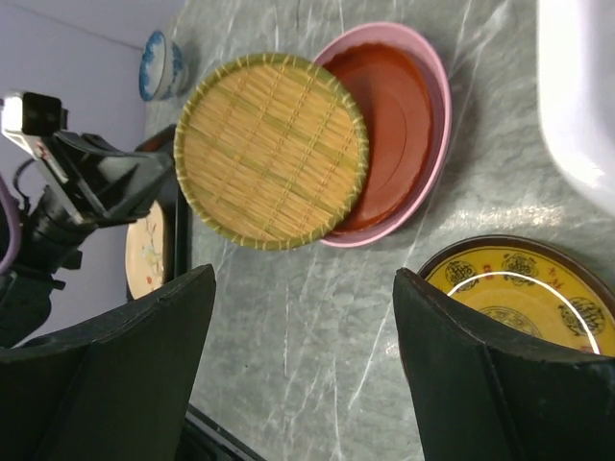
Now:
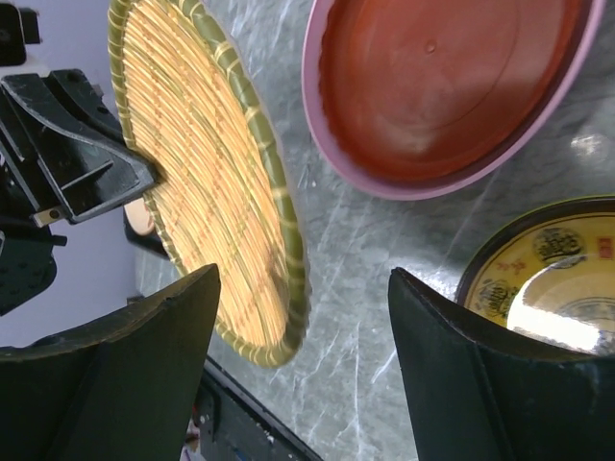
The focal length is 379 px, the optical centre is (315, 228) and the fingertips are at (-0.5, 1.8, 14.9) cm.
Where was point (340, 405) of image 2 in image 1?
[324, 437]
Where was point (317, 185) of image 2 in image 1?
[297, 249]
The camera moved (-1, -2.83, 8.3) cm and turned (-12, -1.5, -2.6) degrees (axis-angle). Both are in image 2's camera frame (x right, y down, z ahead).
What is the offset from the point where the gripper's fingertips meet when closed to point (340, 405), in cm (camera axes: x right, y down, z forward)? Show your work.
Same point in image 1: (324, 437)
Lens distortion: small
With the camera's turn undone = (324, 437) rotated by (12, 1.5, 2.6) degrees = (326, 343)
Parallax in y = 343 - 405 = -62 px
Pixels from centre = 343 - 228 = 115 px
Depth = (focal length × move down - pixels from centre × move ahead) / parallax = (379 × (-2.83) - 115 × 8.3) / (-62) = (-1072.57 - 954.5) / (-62) = -2027.07 / (-62) = 32.7 cm
Right of the camera ≈ 2.2 cm
Down from the camera ≈ 15.4 cm
From the fingertips = (right, down, depth) - fingertips = (2.2, 15.4, 32.7) - (-0.5, 1.8, 14.9) = (2.7, 13.6, 17.8) cm
Between the fingers? no
